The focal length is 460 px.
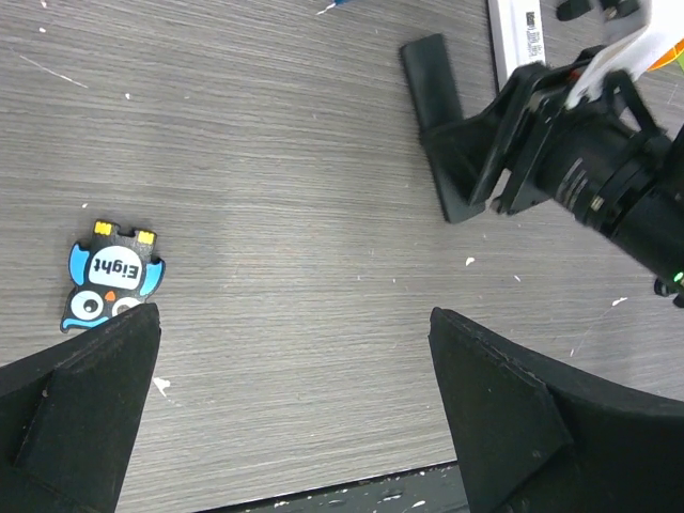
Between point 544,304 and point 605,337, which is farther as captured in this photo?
point 605,337

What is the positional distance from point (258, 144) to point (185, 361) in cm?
15.9

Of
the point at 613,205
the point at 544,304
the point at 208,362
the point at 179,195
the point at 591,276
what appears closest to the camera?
the point at 613,205

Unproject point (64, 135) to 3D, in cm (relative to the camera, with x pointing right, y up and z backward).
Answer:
(-16.5, 7.2, -25.9)

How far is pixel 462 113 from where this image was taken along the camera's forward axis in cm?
39.5

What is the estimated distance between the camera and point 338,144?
35.0 cm

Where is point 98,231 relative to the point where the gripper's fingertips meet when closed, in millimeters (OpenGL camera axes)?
(-126, 33, -110)

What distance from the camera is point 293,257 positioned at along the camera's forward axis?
34.1 centimetres

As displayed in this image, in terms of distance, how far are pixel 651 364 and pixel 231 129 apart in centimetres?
57.5

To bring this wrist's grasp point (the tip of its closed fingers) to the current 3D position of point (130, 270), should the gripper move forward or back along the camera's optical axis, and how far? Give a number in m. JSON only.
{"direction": "forward", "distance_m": 0.121}

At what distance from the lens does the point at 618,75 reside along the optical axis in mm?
278

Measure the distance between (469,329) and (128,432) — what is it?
0.093 m

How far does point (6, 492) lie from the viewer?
0.068m

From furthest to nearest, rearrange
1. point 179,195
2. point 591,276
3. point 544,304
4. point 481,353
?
point 591,276
point 544,304
point 179,195
point 481,353

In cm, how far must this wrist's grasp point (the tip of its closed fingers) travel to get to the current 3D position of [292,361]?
21.2

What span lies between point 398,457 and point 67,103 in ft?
1.231

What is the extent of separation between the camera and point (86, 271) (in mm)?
257

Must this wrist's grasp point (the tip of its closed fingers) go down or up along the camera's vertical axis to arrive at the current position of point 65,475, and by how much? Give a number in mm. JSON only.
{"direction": "down", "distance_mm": 24}

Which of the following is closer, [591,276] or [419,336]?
[419,336]

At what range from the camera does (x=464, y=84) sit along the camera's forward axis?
1.320 ft

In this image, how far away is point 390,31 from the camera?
36.1cm

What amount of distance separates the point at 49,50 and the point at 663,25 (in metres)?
0.330

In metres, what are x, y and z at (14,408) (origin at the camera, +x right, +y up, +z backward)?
(-0.053, -0.025, -0.070)

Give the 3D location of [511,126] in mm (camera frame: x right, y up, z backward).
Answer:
(100, 77, -284)

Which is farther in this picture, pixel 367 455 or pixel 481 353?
pixel 367 455

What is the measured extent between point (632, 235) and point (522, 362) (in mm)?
200

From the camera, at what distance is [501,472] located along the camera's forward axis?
0.328 feet
